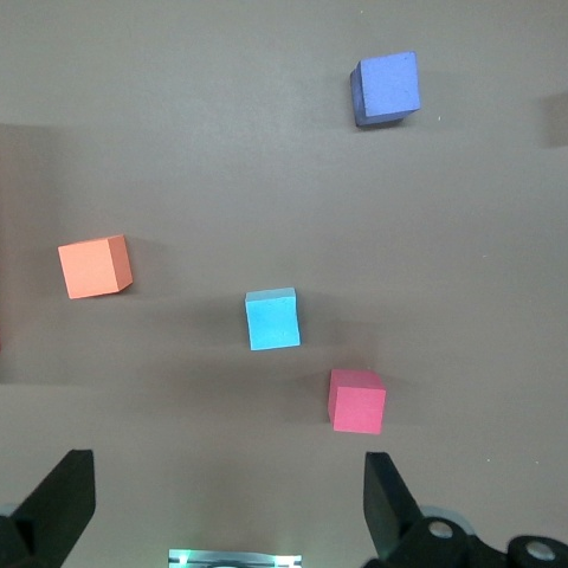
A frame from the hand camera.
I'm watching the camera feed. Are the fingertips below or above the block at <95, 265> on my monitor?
below
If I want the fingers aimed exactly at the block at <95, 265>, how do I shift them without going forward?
18 centimetres to the left and 6 centimetres up
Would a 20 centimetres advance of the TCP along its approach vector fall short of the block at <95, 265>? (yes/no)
yes
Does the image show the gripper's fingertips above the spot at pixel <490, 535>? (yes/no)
yes
